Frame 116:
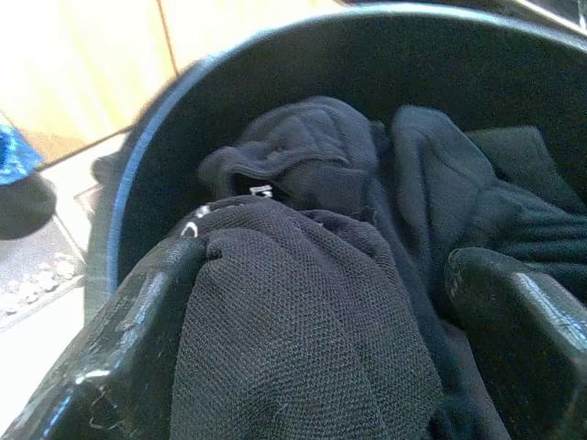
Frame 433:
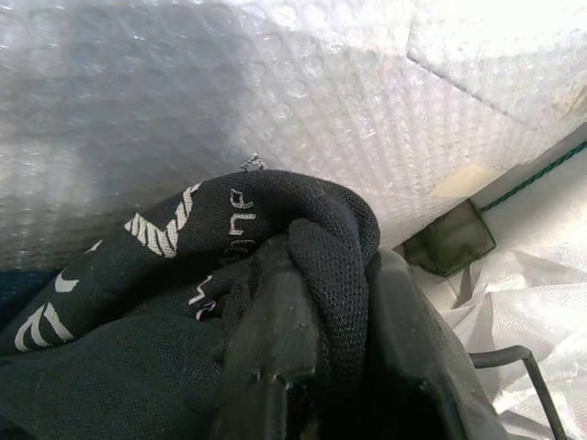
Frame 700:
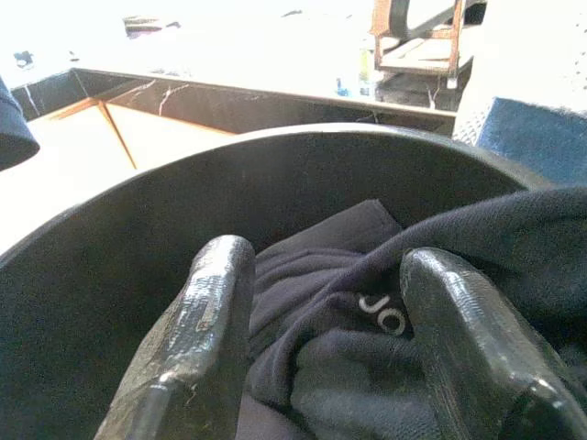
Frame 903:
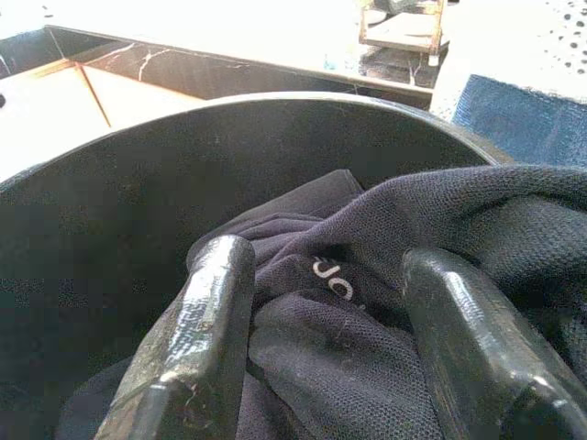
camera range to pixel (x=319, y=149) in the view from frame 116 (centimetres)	17.2
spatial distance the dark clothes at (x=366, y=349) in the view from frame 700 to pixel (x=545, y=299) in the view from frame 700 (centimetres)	4.8
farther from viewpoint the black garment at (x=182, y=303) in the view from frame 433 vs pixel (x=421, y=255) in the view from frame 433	pixel (x=421, y=255) in the view from frame 433
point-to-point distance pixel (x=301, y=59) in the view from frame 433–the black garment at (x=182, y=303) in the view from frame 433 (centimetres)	8.1
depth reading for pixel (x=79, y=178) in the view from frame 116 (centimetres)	101.4
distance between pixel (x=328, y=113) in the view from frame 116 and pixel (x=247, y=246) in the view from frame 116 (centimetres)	11.9
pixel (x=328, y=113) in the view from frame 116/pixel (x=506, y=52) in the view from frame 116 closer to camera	pixel (x=328, y=113) in the view from frame 116
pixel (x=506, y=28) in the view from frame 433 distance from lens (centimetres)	13.9
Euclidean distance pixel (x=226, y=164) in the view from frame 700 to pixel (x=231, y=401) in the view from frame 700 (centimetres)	21.0
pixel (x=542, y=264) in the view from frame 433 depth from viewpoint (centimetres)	34.6
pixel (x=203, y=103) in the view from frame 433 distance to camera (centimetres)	11.2
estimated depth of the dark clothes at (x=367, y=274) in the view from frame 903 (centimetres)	12.3
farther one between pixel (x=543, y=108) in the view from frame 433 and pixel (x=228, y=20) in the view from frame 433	pixel (x=543, y=108) in the view from frame 433
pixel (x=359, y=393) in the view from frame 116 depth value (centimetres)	7.5
